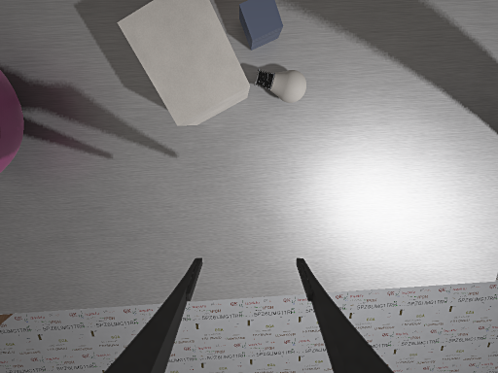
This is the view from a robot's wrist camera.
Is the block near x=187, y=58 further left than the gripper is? yes
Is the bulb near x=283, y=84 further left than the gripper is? no
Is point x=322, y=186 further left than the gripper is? no
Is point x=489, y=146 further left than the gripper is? no
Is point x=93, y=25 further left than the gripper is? yes
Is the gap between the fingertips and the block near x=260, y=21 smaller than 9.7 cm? no
